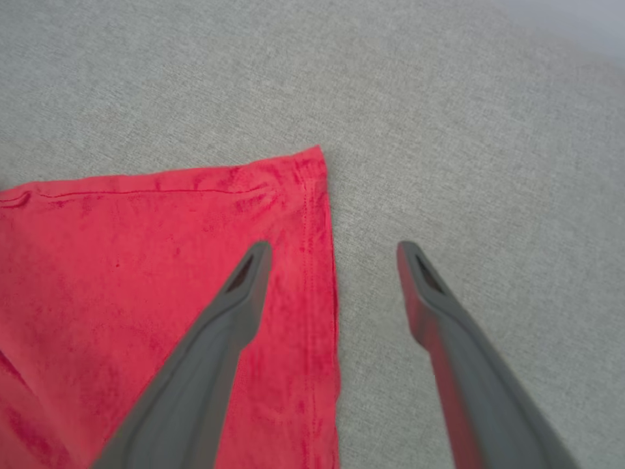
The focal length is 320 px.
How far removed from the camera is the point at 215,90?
0.226 meters

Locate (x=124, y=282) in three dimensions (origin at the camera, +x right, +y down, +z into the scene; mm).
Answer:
(-122, 31, 211)

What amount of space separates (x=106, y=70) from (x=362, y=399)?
0.291 m

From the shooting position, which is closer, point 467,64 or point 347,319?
point 347,319

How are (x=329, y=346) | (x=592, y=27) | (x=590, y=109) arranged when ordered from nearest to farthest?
(x=329, y=346) < (x=590, y=109) < (x=592, y=27)

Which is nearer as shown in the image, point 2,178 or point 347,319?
point 347,319

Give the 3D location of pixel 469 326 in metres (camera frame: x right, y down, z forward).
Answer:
(0.037, 0.022, 0.073)

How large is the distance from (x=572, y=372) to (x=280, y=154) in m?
0.243

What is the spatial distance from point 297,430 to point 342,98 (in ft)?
0.729

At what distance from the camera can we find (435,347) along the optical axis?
7.7 centimetres

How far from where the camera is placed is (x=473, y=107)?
0.221 m

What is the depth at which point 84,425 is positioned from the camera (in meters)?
0.200

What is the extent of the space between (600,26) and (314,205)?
0.410 m

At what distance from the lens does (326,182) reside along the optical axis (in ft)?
0.691

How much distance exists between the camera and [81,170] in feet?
0.730

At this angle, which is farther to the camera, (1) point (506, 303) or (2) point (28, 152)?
(2) point (28, 152)

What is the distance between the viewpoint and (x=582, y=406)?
0.630 feet

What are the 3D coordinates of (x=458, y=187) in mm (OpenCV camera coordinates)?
(100, -32, 210)

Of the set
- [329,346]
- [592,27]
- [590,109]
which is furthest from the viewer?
[592,27]

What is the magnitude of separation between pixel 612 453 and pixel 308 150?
0.286 m

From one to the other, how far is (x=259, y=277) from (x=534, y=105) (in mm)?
247

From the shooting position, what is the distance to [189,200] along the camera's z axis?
0.214 m

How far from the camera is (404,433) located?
0.195 metres
